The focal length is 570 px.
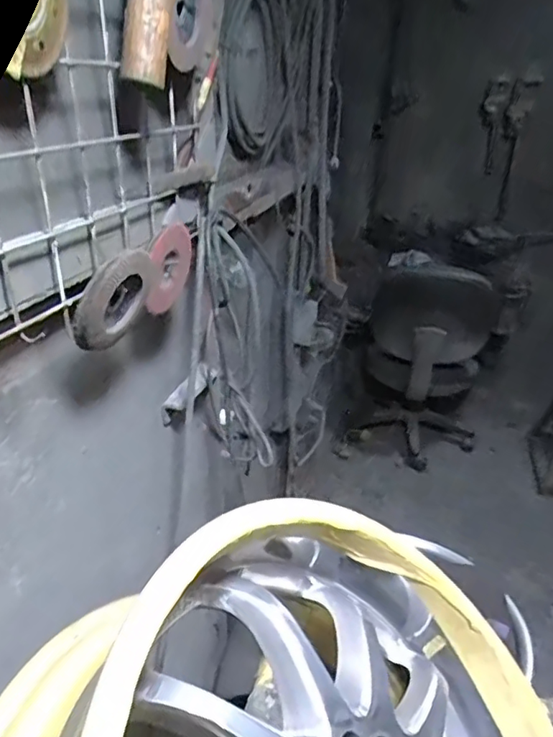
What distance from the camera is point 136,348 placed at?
0.628m

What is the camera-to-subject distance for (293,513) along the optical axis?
442 mm

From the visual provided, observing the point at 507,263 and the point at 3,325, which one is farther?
the point at 507,263

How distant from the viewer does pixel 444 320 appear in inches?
69.13

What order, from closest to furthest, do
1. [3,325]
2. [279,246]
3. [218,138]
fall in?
[3,325] < [218,138] < [279,246]

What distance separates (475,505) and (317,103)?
133.5cm

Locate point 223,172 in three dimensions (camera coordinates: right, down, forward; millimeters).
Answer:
(-92, -330, 998)

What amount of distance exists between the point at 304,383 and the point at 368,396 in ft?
2.032

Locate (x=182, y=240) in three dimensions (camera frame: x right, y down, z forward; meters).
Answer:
(-0.096, -0.128, 0.585)

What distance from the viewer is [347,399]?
6.616 feet

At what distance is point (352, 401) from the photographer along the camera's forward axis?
2.024 metres

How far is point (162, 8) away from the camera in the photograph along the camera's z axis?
46.1 centimetres

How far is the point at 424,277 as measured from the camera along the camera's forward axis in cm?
167.4

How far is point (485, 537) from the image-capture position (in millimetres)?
1782

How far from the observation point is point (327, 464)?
74.50 inches

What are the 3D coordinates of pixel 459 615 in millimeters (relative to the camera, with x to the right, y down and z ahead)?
(172, 232, 523)

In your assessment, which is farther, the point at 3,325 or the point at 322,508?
the point at 322,508

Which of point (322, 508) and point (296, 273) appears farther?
point (296, 273)

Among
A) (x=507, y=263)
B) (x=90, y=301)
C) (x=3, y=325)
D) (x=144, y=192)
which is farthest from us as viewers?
(x=507, y=263)

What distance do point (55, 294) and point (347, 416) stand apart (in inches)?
64.40

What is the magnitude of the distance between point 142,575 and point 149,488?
0.383 ft

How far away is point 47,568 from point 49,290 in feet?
0.944

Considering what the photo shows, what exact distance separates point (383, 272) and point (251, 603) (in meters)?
1.439
